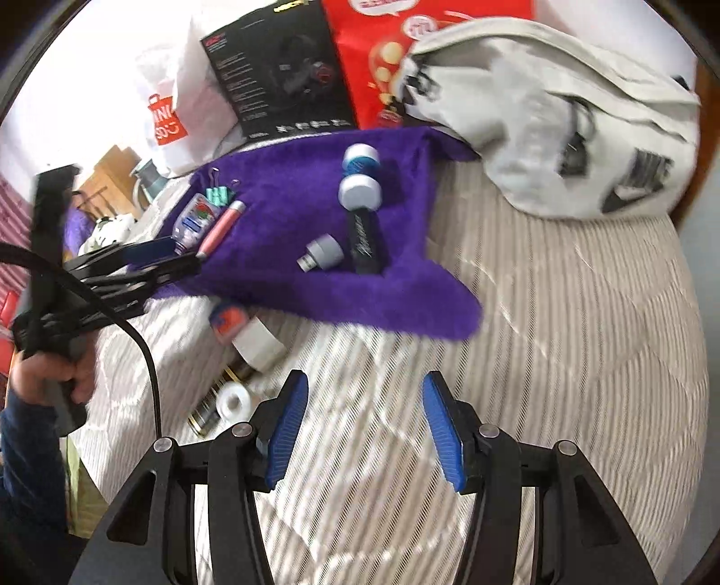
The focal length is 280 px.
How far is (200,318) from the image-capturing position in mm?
243

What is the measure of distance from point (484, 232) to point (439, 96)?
0.130m

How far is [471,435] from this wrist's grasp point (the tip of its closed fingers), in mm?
64

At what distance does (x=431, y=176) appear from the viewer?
0.226 metres

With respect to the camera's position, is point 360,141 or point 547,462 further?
point 360,141

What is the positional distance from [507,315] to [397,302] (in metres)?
0.085

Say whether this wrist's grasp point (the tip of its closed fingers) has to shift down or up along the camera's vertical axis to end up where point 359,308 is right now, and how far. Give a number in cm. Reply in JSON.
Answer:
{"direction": "up", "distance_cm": 3.5}

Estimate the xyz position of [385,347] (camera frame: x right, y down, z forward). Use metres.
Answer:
(0.014, 0.028, 0.193)

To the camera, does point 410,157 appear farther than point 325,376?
Yes

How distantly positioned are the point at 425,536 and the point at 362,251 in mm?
211

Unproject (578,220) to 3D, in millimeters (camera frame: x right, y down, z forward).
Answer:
(215, -88, 210)

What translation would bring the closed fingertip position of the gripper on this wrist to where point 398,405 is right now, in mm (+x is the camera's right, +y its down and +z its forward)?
(21, 28, 43)

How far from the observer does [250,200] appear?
0.306 meters

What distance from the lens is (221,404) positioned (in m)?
0.164

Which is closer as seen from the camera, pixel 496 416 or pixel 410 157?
pixel 496 416

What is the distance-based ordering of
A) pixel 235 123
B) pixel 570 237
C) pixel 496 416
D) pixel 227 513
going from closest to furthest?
pixel 227 513 → pixel 496 416 → pixel 570 237 → pixel 235 123

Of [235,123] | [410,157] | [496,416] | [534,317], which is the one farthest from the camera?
[235,123]

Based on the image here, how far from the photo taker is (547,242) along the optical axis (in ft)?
0.681

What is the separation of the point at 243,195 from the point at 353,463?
0.331m

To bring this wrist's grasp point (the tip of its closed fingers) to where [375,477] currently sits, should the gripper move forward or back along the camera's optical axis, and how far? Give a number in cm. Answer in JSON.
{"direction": "forward", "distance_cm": 2.3}

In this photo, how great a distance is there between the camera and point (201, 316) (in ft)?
0.802

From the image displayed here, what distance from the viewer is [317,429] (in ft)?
0.572

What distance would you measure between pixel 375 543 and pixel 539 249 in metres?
0.260

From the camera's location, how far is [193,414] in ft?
0.605

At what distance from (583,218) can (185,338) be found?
0.402 meters

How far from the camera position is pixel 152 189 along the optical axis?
1.555 feet

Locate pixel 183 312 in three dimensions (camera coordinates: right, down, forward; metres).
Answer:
(-0.196, 0.007, 0.253)
